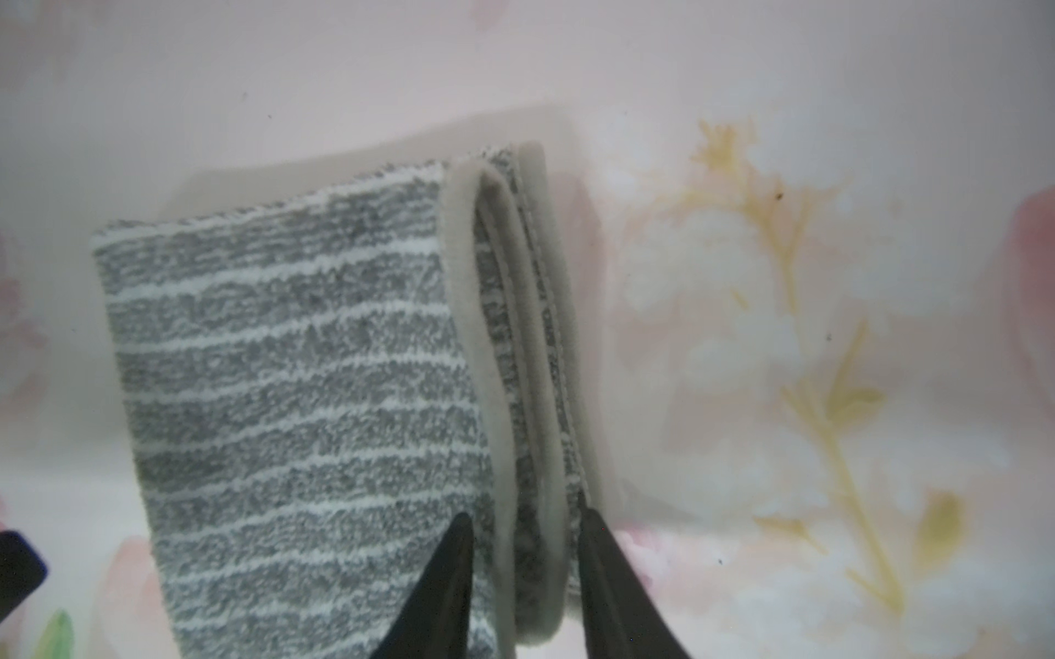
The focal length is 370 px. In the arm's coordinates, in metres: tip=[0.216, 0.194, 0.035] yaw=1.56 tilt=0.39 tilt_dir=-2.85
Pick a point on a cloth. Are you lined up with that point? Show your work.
Cloth: pixel (342, 333)
Going straight down, the gripper lands at: (524, 535)
Gap right in the image ≈ -0.049 m
Gap up in the image ≈ 0.048 m
Image right, in the arm's axes = (cos(yaw), sin(yaw)) = (cos(1.56), sin(1.56)) = (0.011, 1.000)
Image up, in the arm's axes = (-sin(yaw), cos(yaw)) = (-1.000, 0.011)
Move = gap right × image right + gap up × image up = -0.049 × (0.011, 1.000) + 0.048 × (-1.000, 0.011) = (-0.049, -0.048) m
Goal = tip + move = (0.216, 0.194) + (-0.049, -0.048) = (0.167, 0.146) m
Distance to move = √((-0.049)² + (-0.048)²) = 0.069 m
Lined up (within 0.02 m)? 0.069 ≥ 0.02, so no
